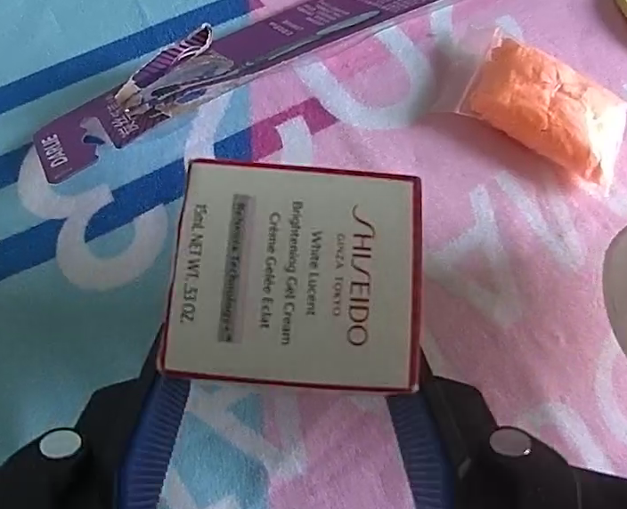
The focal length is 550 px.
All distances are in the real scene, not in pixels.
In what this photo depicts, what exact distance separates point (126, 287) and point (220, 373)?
97 millimetres

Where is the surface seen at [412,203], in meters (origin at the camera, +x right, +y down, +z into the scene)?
(0.018, -0.009, 0.098)

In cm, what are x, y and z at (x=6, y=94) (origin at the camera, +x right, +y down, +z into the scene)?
(-12.9, -6.6, 19.8)

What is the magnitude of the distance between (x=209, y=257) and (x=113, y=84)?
14.4cm

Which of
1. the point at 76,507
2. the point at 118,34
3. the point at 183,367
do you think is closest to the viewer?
the point at 76,507

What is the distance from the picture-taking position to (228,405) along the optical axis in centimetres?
16.2

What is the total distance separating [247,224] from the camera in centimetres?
9.5

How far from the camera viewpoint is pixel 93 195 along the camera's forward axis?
18.4 cm

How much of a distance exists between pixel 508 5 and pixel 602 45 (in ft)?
0.170

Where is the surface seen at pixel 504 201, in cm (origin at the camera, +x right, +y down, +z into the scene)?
(7.0, -1.9, 19.3)

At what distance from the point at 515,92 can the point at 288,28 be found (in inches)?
3.62

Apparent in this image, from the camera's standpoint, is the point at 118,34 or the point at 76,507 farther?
the point at 118,34

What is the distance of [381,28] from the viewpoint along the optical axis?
0.709 feet

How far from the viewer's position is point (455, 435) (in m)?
0.083

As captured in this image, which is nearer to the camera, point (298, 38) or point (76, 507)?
point (76, 507)

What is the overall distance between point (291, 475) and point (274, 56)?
0.141m

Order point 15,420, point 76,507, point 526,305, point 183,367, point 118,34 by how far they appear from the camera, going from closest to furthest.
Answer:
point 76,507 < point 183,367 < point 15,420 < point 526,305 < point 118,34

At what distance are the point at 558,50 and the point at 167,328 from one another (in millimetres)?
221

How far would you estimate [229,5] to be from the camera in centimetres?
22.1

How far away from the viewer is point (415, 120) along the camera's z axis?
20.4 cm

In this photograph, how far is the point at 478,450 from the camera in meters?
0.079

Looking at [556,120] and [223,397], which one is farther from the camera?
[556,120]

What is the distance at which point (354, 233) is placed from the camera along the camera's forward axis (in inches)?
3.77
